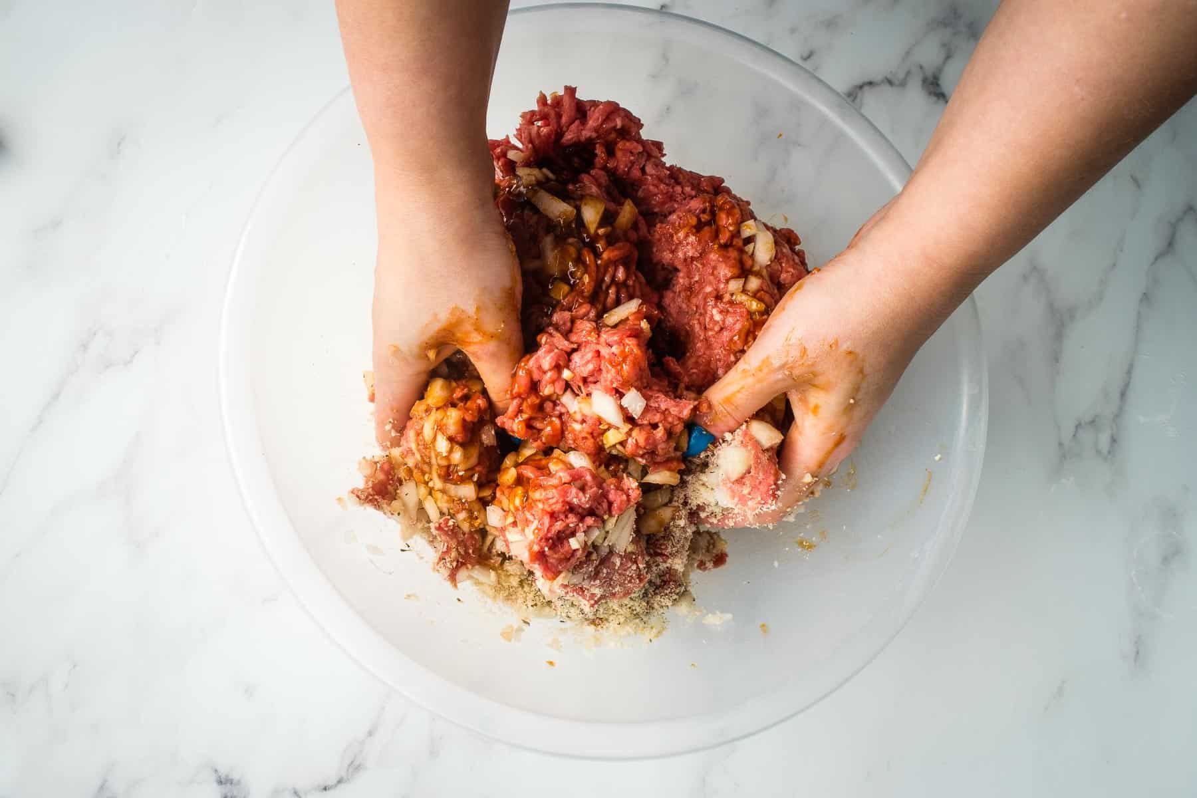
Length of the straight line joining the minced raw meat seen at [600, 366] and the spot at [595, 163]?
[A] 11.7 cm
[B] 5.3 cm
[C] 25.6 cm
[A]
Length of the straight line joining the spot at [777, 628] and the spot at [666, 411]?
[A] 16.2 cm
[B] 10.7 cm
[A]
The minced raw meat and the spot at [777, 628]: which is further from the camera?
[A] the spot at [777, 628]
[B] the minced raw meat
[A]
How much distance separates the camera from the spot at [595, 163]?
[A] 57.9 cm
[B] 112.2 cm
[A]
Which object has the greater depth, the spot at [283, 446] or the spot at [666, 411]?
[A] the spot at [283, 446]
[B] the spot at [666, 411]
[A]
